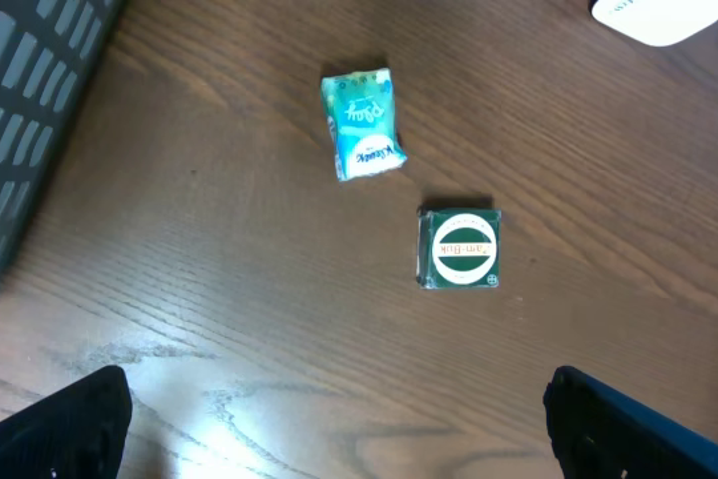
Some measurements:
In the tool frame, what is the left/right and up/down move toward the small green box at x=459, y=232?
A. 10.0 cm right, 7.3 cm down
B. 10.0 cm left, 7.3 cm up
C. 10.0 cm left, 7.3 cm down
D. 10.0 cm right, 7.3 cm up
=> A
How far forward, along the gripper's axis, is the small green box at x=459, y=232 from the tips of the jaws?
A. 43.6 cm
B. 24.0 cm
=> B
